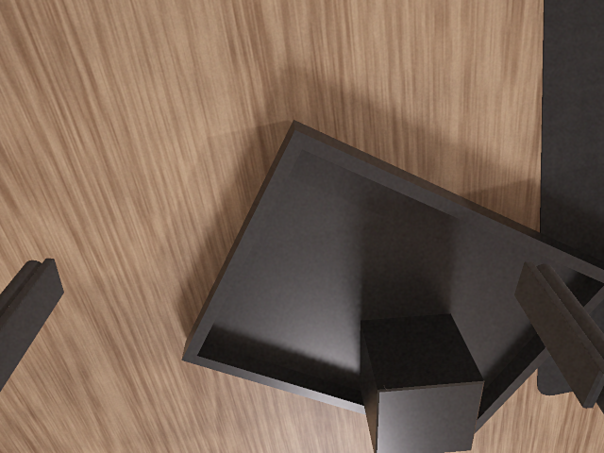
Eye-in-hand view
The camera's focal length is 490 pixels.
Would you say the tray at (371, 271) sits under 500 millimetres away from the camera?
yes
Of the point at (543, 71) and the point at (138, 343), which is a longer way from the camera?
point at (138, 343)
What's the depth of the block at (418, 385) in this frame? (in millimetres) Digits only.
213
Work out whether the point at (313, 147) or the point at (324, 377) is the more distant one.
point at (324, 377)
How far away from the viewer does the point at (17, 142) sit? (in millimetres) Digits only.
200
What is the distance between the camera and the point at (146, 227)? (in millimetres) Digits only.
223
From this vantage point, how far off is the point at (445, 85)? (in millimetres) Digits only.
199
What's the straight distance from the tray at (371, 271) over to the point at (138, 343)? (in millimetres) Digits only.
128
